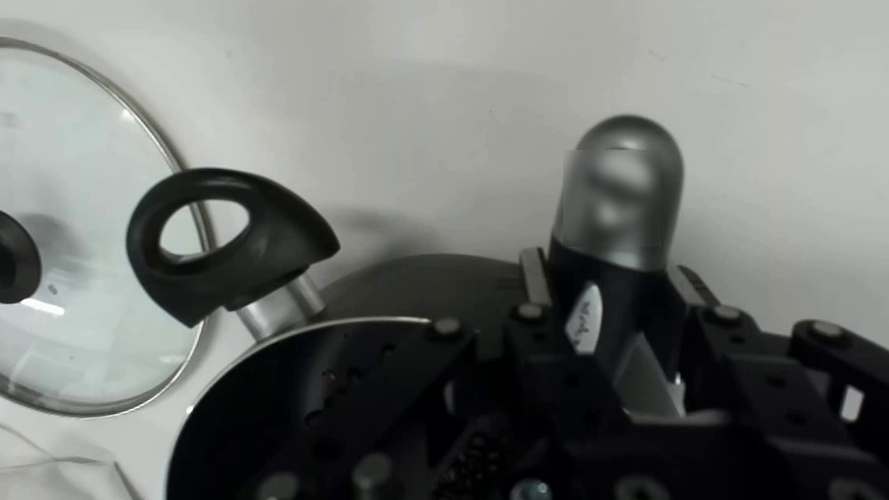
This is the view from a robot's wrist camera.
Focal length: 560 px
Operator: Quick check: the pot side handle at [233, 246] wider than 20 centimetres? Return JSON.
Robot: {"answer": false}
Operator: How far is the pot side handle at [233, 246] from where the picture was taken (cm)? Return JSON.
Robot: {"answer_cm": 22.3}
